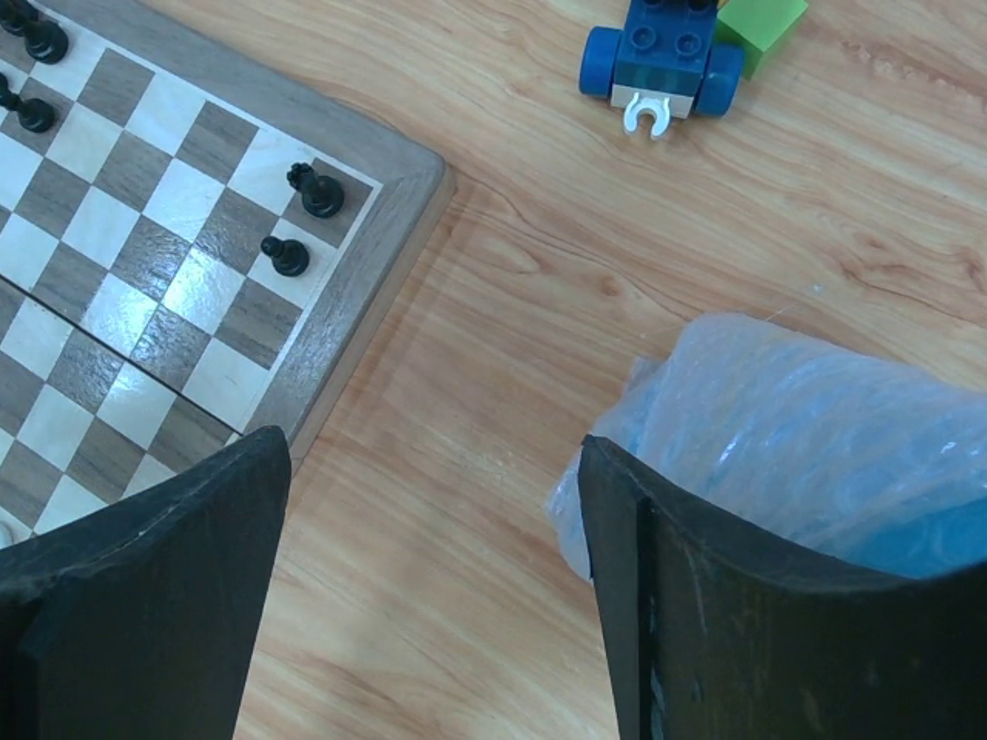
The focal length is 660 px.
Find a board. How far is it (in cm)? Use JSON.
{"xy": [116, 208], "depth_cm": 30.0}
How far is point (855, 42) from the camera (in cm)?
27.3
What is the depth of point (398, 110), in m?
0.306
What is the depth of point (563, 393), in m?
0.282
